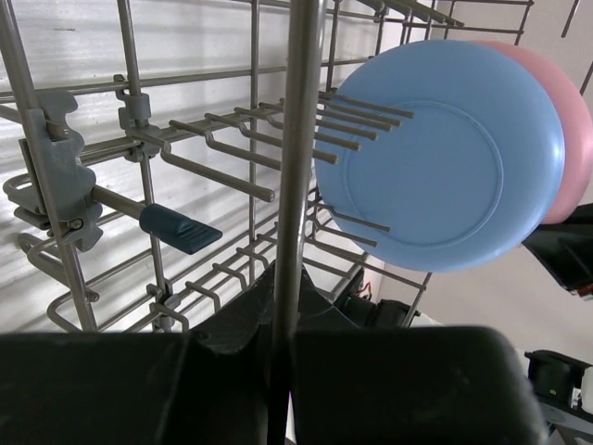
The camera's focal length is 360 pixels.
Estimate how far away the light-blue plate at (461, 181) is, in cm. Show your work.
Actual size ≈ 18.1 cm
Opposite edges: (440, 41), (440, 271)
Apparent size = 271 - 41 = 230 px
Distance = focal length · actual size / apparent size = 360 · 18.1 / 230 = 28.3 cm
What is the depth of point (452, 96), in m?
0.262
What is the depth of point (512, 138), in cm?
25.6
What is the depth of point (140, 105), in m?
0.182
